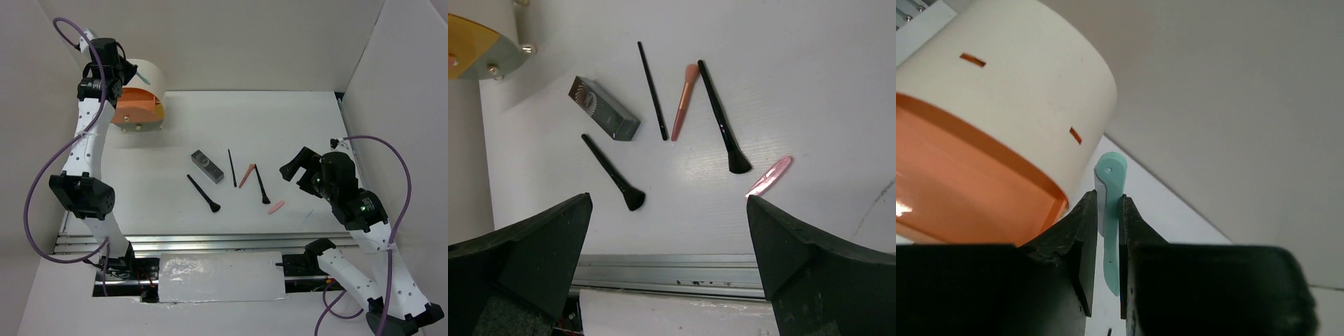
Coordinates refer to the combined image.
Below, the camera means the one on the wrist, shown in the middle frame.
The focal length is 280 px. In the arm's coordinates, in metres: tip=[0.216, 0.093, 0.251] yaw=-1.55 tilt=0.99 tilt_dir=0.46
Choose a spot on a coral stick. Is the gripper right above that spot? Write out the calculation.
Coral stick: pixel (684, 99)
Where the gripper would land: (777, 180)
Offset right in the image: about -0.133 m
Offset up in the image: about 0.116 m
Image right, in the arm's axes = (cos(yaw), sin(yaw)) = (cos(-1.55), sin(-1.55)) = (0.021, -1.000)
Image up, in the arm's axes = (-sin(yaw), cos(yaw)) = (1.000, 0.021)
Move = offset right * image right + offset up * image up = -0.133 * (0.021, -1.000) + 0.116 * (1.000, 0.021) = (0.113, 0.135) m
Target = tip + move = (0.216, 0.093) + (0.113, 0.135) = (0.329, 0.228) m
Length of the move = sqrt(0.113^2 + 0.135^2) = 0.176 m
Lined up (within 0.02 m)? 0.176 >= 0.02, so no
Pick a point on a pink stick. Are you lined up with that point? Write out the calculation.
Pink stick: pixel (768, 176)
Where the gripper would land: (777, 180)
Offset right in the image: about -0.011 m
Offset up in the image: about 0.004 m
Image right, in the arm's axes = (cos(yaw), sin(yaw)) = (cos(-1.55), sin(-1.55)) = (0.021, -1.000)
Image up, in the arm's axes = (-sin(yaw), cos(yaw)) = (1.000, 0.021)
Move = offset right * image right + offset up * image up = -0.011 * (0.021, -1.000) + 0.004 * (1.000, 0.021) = (0.004, 0.011) m
Target = tip + move = (0.216, 0.093) + (0.004, 0.011) = (0.220, 0.104) m
Length of the move = sqrt(0.004^2 + 0.011^2) = 0.012 m
Lined up (within 0.02 m)? 0.012 < 0.02, so yes
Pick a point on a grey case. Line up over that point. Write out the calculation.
Grey case: pixel (603, 116)
Where the gripper would land: (777, 180)
Offset right in the image: about -0.266 m
Offset up in the image: about 0.097 m
Image right, in the arm's axes = (cos(yaw), sin(yaw)) = (cos(-1.55), sin(-1.55)) = (0.021, -1.000)
Image up, in the arm's axes = (-sin(yaw), cos(yaw)) = (1.000, 0.021)
Move = offset right * image right + offset up * image up = -0.266 * (0.021, -1.000) + 0.097 * (1.000, 0.021) = (0.091, 0.268) m
Target = tip + move = (0.216, 0.093) + (0.091, 0.268) = (0.307, 0.361) m
Length of the move = sqrt(0.091^2 + 0.268^2) = 0.283 m
Lined up already (within 0.02 m)? 0.283 >= 0.02, so no
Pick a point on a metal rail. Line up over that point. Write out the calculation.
Metal rail: pixel (672, 269)
Where the gripper would land: (777, 180)
Offset right in the image: about -0.166 m
Offset up in the image: about -0.154 m
Image right, in the arm's axes = (cos(yaw), sin(yaw)) = (cos(-1.55), sin(-1.55)) = (0.021, -1.000)
Image up, in the arm's axes = (-sin(yaw), cos(yaw)) = (1.000, 0.021)
Move = offset right * image right + offset up * image up = -0.166 * (0.021, -1.000) + (-0.154) * (1.000, 0.021) = (-0.157, 0.163) m
Target = tip + move = (0.216, 0.093) + (-0.157, 0.163) = (0.059, 0.256) m
Length of the move = sqrt((-0.157)^2 + 0.163^2) = 0.226 m
Lined up already (within 0.02 m)? 0.226 >= 0.02, so no
